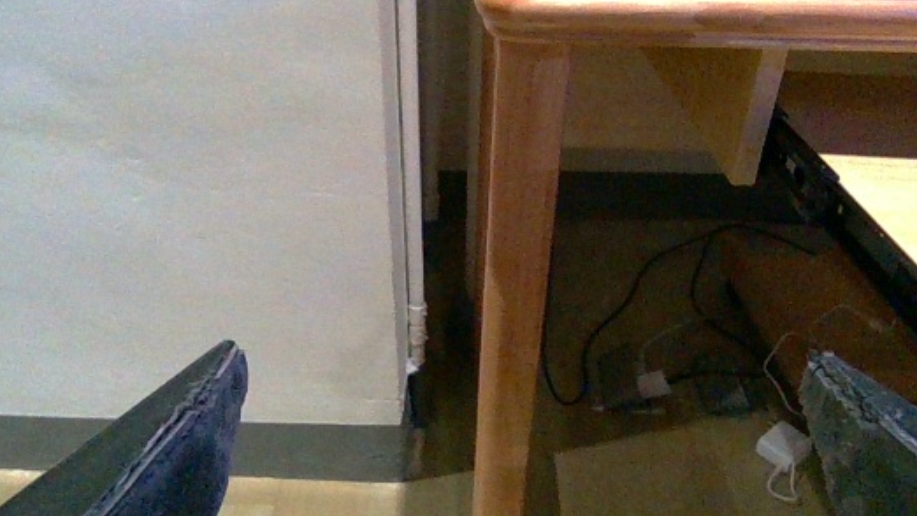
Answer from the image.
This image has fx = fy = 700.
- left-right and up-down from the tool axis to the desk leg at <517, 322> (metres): right 0.027, then down 0.207
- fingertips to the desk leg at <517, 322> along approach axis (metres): 0.279
